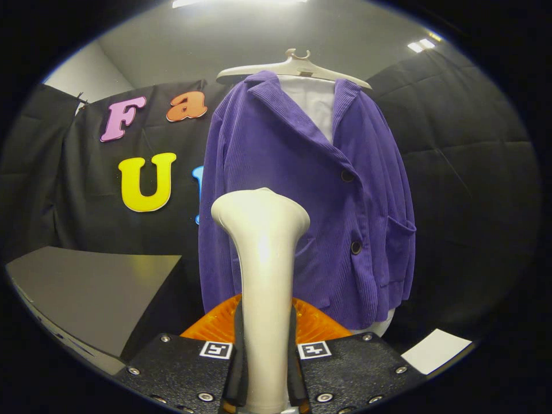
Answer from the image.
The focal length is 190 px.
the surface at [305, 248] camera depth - 26.4 centimeters.
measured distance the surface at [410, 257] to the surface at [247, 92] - 47.4 centimeters.
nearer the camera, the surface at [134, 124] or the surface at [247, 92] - The surface at [247, 92].
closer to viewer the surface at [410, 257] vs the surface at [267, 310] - The surface at [267, 310].
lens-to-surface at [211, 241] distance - 28.8 centimeters.
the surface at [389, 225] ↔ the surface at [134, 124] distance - 118.2 centimeters.
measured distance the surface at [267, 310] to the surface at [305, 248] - 17.3 centimeters.
